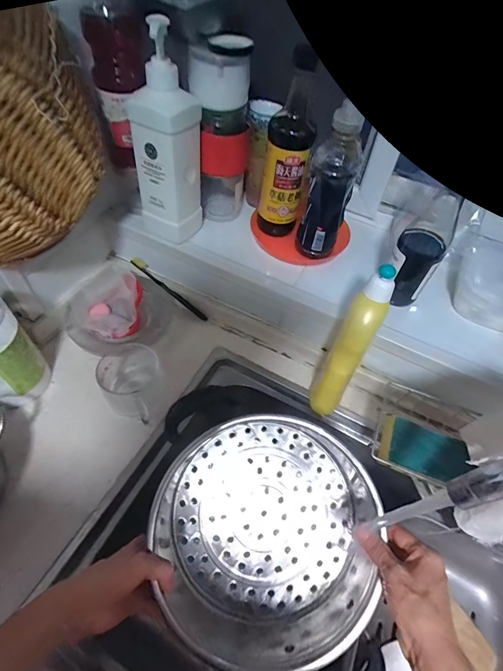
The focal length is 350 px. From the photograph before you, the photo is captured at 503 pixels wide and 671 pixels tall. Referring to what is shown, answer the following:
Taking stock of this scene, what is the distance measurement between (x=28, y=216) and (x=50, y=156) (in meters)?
0.077

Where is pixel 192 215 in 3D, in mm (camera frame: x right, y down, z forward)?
(-101, -205, 601)

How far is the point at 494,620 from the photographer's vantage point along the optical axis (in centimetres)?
49.6

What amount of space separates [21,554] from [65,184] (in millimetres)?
469

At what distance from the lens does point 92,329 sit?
60.8 cm

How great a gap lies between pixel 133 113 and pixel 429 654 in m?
0.656

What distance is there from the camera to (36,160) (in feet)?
1.336

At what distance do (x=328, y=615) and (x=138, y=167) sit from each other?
2.188ft

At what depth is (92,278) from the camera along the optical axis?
2.249ft

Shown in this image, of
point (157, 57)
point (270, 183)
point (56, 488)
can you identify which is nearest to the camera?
point (157, 57)

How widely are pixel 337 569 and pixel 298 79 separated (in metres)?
0.655

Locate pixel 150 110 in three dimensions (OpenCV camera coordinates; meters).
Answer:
(-0.133, -0.296, 0.460)

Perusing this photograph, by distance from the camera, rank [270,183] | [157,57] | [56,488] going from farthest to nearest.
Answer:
[270,183] → [56,488] → [157,57]

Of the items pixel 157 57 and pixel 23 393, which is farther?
pixel 23 393

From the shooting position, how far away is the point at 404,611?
1.018 feet

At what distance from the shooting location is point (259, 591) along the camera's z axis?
0.441 m

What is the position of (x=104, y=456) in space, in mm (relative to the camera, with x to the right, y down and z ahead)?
(-217, 179, 517)

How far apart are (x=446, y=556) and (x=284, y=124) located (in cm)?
70.7

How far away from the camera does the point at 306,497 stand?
47.0 cm

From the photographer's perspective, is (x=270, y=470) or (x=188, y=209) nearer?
(x=270, y=470)

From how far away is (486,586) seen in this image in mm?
517

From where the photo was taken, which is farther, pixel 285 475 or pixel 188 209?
pixel 188 209

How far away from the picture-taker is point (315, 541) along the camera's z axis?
0.457 meters
